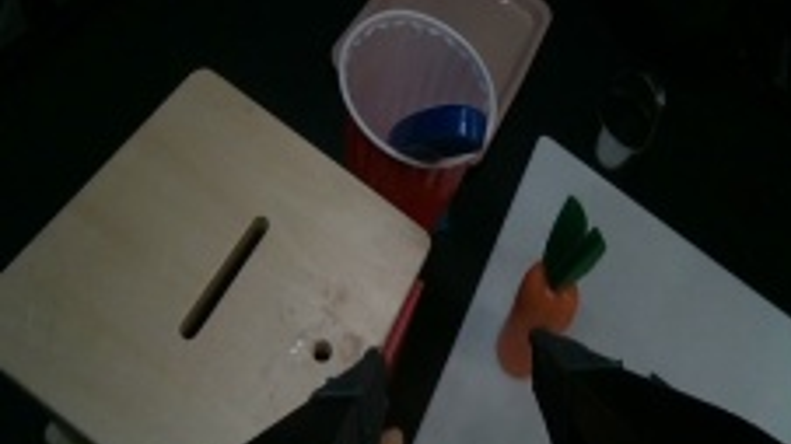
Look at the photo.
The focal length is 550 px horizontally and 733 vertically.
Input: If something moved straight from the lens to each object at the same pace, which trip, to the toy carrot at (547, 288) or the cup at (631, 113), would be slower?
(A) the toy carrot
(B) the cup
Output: (B)
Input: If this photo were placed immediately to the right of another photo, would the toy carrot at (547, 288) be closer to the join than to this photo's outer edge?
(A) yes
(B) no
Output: (B)
